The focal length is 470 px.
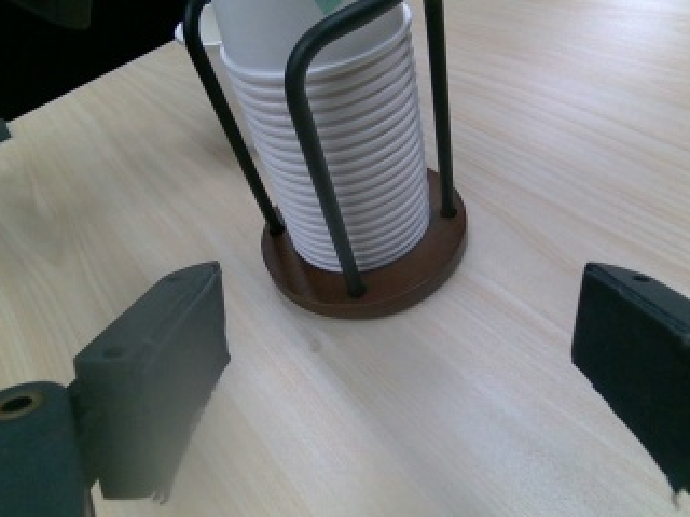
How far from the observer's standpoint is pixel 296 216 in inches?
8.14

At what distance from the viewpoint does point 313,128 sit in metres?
0.148

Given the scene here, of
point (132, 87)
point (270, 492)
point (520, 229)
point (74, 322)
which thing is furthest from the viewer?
point (132, 87)

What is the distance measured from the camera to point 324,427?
18.8 cm

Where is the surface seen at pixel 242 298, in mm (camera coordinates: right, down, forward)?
(-52, 20, 242)

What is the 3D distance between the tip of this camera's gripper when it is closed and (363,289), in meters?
0.098

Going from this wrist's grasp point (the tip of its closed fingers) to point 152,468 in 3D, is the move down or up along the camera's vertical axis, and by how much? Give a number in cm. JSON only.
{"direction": "down", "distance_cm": 2.4}

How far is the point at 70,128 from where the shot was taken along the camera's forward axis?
0.408 metres

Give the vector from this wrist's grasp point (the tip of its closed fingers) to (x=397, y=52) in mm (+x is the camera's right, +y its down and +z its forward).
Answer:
(7, -78, 50)

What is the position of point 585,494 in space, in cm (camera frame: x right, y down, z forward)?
(8.1, 7.9, 15.4)

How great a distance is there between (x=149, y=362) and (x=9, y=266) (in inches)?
11.68

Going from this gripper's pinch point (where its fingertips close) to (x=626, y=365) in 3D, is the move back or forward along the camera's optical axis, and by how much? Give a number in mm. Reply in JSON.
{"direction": "back", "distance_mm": 33}

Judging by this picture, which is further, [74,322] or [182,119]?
[182,119]

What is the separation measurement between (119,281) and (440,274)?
18.1cm

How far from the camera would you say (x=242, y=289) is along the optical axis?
0.245 m

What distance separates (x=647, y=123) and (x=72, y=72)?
110.9cm

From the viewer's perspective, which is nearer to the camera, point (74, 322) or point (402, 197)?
point (402, 197)

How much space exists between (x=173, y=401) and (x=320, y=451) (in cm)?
12.2

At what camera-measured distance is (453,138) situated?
0.291 meters

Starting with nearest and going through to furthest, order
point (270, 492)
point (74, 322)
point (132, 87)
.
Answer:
point (270, 492), point (74, 322), point (132, 87)

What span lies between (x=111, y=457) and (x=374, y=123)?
0.136 metres

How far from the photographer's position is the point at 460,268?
22.6 centimetres

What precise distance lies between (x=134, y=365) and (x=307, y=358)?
150 millimetres

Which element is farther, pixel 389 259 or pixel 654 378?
pixel 389 259

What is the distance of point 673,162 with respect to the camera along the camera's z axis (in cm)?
24.2

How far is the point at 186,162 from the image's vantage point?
0.335 meters

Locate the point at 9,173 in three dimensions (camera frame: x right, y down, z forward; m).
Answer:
(-0.266, -0.068, 0.377)
